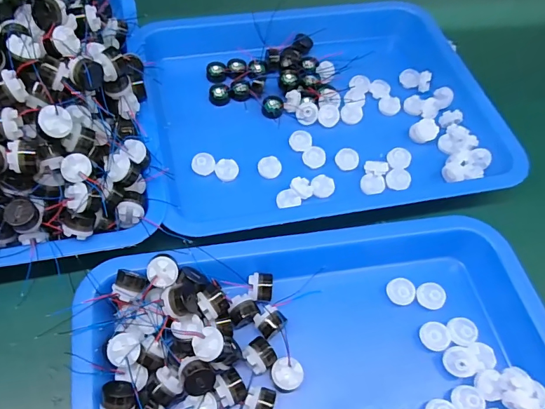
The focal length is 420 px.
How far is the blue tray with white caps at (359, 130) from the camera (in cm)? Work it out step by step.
Edges: (147, 140), (482, 88)
Physical size: about 32.9 cm
Size in the image = sqrt((482 - 147)^2 + (140 - 88)^2) = 339 px
Depth = focal length * physical size / size in the image = 420 * 32.9 / 339 = 40.8 cm
